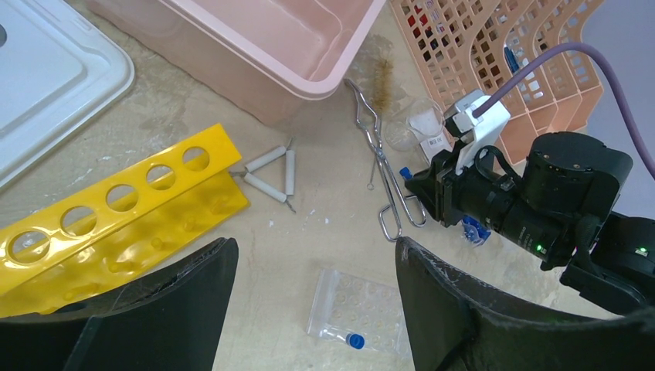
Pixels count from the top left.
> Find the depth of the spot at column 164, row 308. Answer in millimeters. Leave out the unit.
83
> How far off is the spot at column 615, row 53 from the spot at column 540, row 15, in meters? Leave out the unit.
0.32
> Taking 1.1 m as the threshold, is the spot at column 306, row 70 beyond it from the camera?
no
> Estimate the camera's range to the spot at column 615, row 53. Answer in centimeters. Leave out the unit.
69
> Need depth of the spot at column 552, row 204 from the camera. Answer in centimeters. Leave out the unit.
28
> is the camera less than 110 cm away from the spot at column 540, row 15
yes
